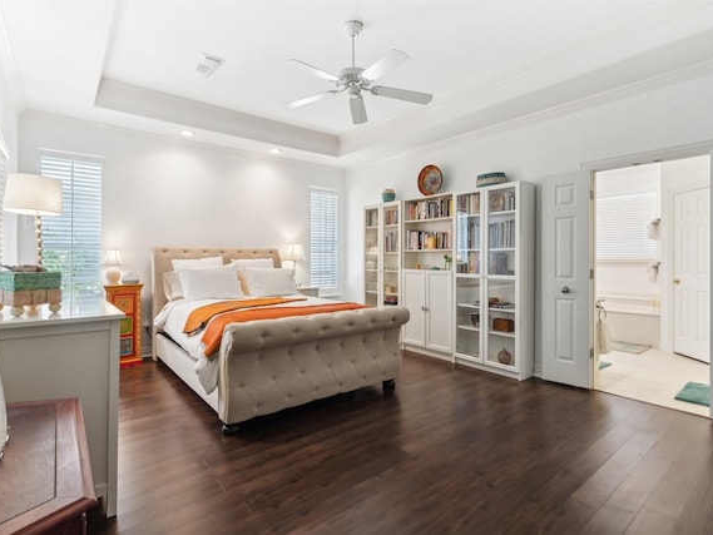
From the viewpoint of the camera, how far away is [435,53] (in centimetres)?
349

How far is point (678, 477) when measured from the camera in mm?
2326

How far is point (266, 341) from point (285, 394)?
46cm

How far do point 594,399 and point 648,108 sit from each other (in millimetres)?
2557

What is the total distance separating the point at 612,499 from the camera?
211 cm

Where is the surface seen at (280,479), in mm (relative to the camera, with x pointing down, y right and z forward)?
(1171, -425, 2239)

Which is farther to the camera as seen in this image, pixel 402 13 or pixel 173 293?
pixel 173 293

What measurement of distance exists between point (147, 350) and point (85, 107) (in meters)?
2.73

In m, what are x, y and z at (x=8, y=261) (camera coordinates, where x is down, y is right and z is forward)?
(-0.06, -3.17, 3.62)

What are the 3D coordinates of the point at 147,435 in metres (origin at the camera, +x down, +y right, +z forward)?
(1.15, -1.43, 2.74)

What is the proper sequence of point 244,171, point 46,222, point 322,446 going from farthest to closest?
1. point 244,171
2. point 46,222
3. point 322,446

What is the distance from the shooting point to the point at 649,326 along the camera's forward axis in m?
5.75

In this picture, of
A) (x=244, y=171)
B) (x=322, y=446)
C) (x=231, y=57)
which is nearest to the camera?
(x=322, y=446)

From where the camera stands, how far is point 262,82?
159 inches

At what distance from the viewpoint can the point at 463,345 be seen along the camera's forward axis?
481cm

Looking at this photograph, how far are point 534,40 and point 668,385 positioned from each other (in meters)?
3.44

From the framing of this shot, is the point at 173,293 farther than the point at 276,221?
No

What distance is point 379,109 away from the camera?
4.75 meters

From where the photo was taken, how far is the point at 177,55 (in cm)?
349

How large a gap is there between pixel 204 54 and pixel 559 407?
422 centimetres

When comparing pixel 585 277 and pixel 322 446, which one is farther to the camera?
pixel 585 277

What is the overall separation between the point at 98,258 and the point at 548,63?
4.98 metres

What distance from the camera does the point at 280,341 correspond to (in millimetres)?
2881
